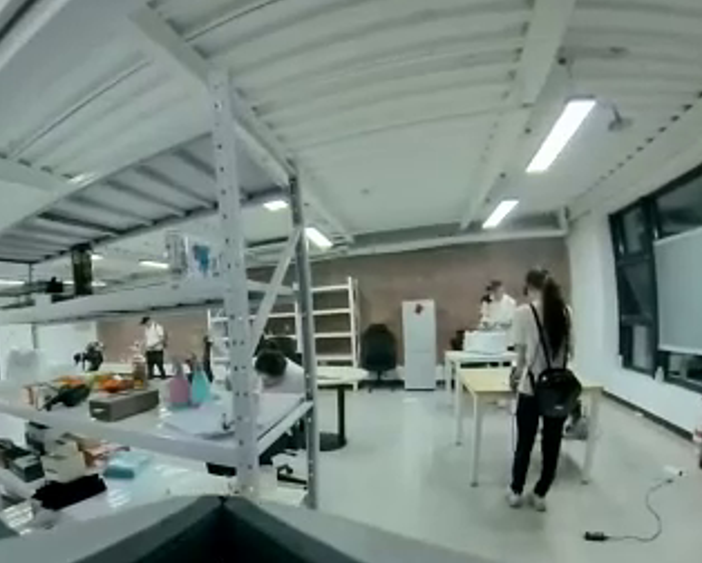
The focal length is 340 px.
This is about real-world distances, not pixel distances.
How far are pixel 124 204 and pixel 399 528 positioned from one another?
7.791ft

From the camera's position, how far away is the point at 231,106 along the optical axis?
812 mm

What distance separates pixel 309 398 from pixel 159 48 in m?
1.77

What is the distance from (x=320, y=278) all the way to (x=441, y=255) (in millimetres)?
2010

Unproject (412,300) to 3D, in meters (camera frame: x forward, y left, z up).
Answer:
(5.708, -0.993, -0.296)

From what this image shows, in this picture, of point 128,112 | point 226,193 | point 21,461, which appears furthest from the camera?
point 128,112

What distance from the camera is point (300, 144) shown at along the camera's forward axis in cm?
299.9

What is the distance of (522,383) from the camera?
223.1 centimetres

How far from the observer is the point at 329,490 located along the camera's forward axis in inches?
92.62

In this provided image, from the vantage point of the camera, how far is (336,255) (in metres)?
5.90

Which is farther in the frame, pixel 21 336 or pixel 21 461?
pixel 21 336

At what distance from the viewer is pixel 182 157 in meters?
0.91

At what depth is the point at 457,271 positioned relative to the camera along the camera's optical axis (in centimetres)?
559.4

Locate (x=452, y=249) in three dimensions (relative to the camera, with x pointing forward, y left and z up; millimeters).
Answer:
(5612, -1599, 513)

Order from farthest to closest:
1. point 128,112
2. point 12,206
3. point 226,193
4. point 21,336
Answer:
point 21,336 → point 12,206 → point 128,112 → point 226,193

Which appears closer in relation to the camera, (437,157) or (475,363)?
(437,157)

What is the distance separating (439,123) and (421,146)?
0.39 meters

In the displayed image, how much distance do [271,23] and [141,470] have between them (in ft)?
8.02

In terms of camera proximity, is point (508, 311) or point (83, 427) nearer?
point (83, 427)

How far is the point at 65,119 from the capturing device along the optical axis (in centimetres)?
174.0

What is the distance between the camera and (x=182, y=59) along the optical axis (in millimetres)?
1493

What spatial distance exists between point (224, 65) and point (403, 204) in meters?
3.44

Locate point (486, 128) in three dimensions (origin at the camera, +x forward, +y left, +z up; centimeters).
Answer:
(315.9, -128.1, 138.1)
